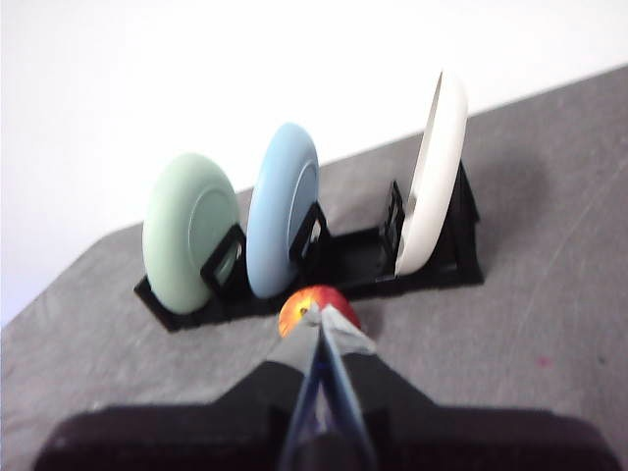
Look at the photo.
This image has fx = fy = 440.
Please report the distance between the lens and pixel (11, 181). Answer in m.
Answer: 1.029 metres
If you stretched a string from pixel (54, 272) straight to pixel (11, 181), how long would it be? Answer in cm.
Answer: 23.8 centimetres
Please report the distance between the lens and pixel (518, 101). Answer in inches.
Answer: 27.8 inches
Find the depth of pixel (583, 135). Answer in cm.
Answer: 54.3 centimetres
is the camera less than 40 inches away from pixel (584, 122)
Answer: yes
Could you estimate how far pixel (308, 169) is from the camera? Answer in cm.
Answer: 47.7 centimetres
